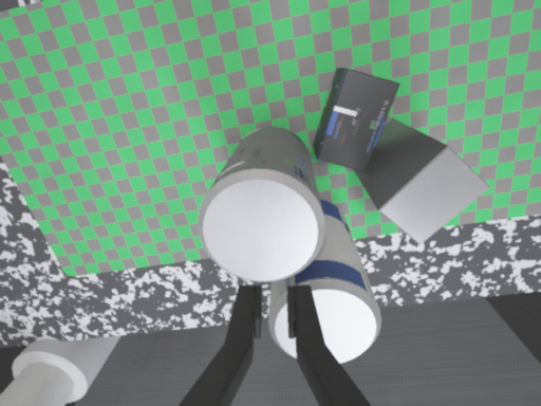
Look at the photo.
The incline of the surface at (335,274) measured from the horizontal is 89°.
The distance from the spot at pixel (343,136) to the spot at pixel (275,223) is 92 mm.
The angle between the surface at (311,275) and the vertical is 2°.
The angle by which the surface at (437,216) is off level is 0°.
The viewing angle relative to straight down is 24°.
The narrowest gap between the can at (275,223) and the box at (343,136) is 5 mm.
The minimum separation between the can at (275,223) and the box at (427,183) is 32 mm.
